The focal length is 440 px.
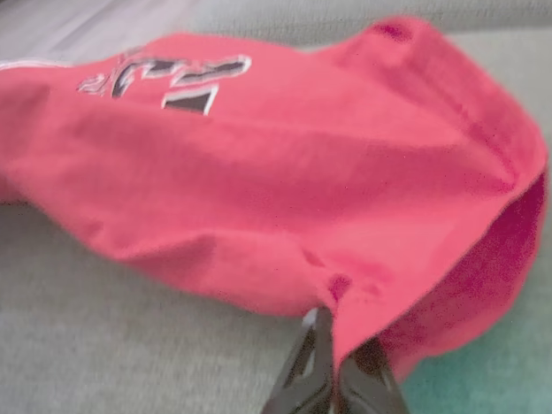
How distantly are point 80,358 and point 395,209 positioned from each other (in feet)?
0.363

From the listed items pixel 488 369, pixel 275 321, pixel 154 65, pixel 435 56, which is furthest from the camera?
pixel 154 65

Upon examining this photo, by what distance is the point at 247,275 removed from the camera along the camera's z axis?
4.92 inches

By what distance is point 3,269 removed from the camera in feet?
0.585

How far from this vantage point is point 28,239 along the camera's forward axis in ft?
0.618

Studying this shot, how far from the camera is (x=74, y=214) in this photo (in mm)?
151

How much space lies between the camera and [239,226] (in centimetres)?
15.0

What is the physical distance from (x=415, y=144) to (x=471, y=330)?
67 millimetres

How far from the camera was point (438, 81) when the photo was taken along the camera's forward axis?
0.177 metres

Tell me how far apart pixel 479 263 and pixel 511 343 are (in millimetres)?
24

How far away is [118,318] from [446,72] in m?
0.152

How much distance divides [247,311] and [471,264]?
6.9cm

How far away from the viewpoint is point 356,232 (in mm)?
138

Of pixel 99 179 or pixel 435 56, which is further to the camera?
pixel 435 56

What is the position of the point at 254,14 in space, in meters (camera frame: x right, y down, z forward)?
(-0.020, -0.199, 0.504)

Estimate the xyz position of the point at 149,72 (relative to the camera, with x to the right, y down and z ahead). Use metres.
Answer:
(-0.059, -0.063, 0.231)

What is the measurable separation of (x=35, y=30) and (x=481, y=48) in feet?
6.685

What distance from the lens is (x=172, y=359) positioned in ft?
0.422

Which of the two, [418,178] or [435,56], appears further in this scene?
[435,56]

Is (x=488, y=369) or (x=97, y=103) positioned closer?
(x=488, y=369)

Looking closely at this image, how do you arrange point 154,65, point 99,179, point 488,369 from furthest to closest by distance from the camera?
point 154,65, point 99,179, point 488,369

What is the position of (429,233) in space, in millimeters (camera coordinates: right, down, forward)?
(46, 8, 128)

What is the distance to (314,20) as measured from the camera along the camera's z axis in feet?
1.572
